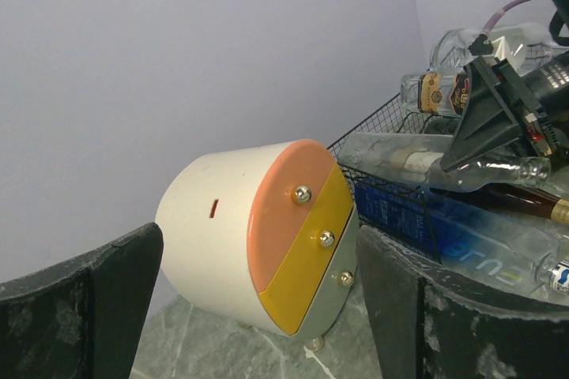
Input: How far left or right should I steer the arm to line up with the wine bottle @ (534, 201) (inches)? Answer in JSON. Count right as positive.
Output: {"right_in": 14}
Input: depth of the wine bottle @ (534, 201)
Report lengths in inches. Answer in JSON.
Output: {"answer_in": 17}
